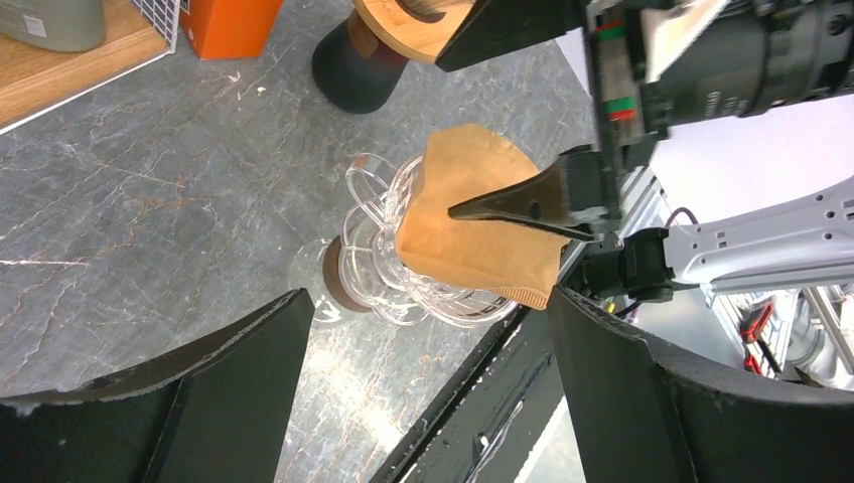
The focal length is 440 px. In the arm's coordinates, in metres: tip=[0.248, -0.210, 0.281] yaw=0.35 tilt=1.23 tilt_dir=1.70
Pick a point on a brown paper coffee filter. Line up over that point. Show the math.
Brown paper coffee filter: at (496, 257)
Spot straight below the gripper: (260, 340)
Offset right in the image ~ 0.064 m
Offset up in the image ~ 0.031 m
Image right, in the arm's axes = (cos(yaw), sin(yaw)) = (cos(0.35), sin(0.35)) = (0.939, 0.343)
Image up, in the arm's axes = (-sin(yaw), cos(yaw)) = (-0.343, 0.939)
Move = offset right * image right + offset up * image up = 0.064 * (0.939, 0.343) + 0.031 * (-0.343, 0.939) = (0.049, 0.051) m
Goal = tip + move = (0.248, -0.210) + (0.049, 0.051) = (0.297, -0.159) m
Distance to move = sqrt(0.049**2 + 0.051**2) = 0.071 m
Lined up before moving (within 0.02 m)? 0.071 >= 0.02, so no
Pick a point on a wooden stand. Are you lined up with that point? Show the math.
Wooden stand: at (45, 75)
Spot straight below the gripper: (260, 340)
Offset right in the image ~ -0.174 m
Offset up in the image ~ 0.183 m
Image right, in the arm's axes = (cos(yaw), sin(yaw)) = (cos(0.35), sin(0.35)) = (0.939, 0.343)
Image up, in the arm's axes = (-sin(yaw), cos(yaw)) = (-0.343, 0.939)
Move = offset right * image right + offset up * image up = -0.174 * (0.939, 0.343) + 0.183 * (-0.343, 0.939) = (-0.226, 0.112) m
Goal = tip + move = (0.248, -0.210) + (-0.226, 0.112) = (0.022, -0.098) m
Distance to move = sqrt((-0.226)**2 + 0.112**2) = 0.252 m
Lined up (within 0.02 m)? 0.252 >= 0.02, so no
